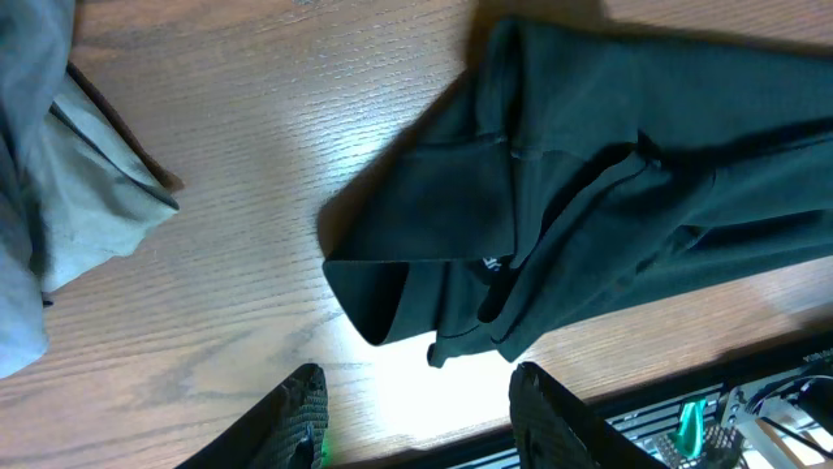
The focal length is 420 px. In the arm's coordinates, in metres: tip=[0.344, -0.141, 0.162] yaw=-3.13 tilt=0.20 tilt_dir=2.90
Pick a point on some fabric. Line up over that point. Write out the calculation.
Fabric: pixel (608, 183)
Where the gripper would land: (360, 151)
Offset right in the picture ≈ 0.143 m
Offset up in the picture ≈ -0.018 m
Picture right, in the arm's axes = (cos(yaw), sin(yaw)) = (cos(-3.13), sin(-3.13)) = (-1.000, -0.012)
Picture up, in the arm's axes = (-sin(yaw), cos(yaw)) = (0.012, -1.000)
Move = offset right × picture right + offset up × picture up = 0.143 × (-1.000, -0.012) + (-0.018) × (0.012, -1.000) = (-0.143, 0.016) m
New position = tip + move = (0.344, -0.141) + (-0.143, 0.016) = (0.201, -0.125) m
Length of the move = √((-0.143)² + 0.016²) = 0.144 m
Lined up before moving (within 0.02 m)? 0.144 ≥ 0.02, so no
